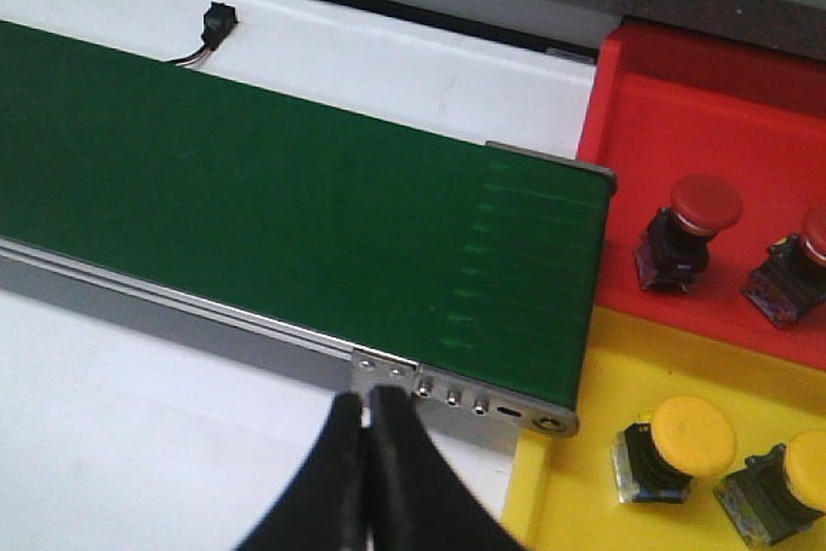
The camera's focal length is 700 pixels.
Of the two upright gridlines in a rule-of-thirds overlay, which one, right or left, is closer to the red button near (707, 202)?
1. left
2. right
2.
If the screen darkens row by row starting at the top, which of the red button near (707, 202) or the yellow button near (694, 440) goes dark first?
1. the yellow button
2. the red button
2.
